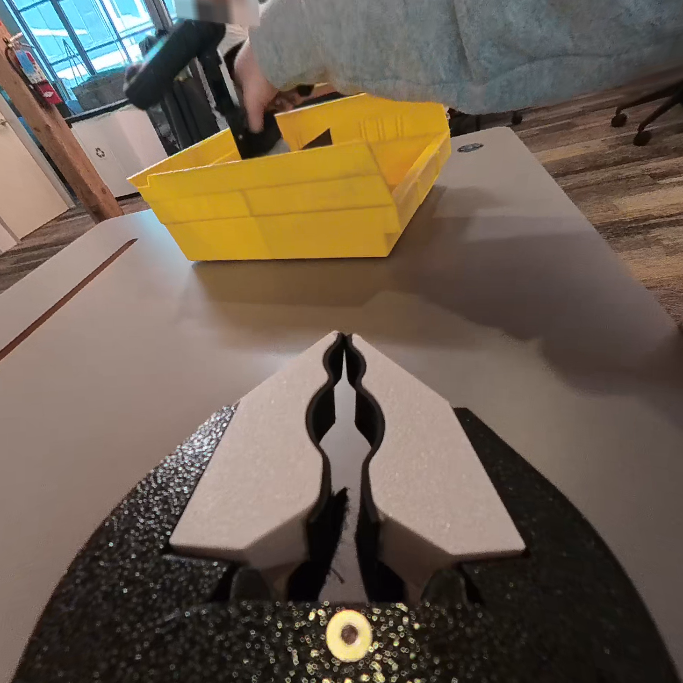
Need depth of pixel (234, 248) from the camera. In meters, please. 0.432 m
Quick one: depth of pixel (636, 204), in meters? 1.626 m
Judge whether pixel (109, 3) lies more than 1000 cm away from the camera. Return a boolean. false
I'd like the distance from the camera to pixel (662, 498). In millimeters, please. 149 mm
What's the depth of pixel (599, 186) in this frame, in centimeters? 183.0 cm
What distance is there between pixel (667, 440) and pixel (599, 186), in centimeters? 211.3 cm
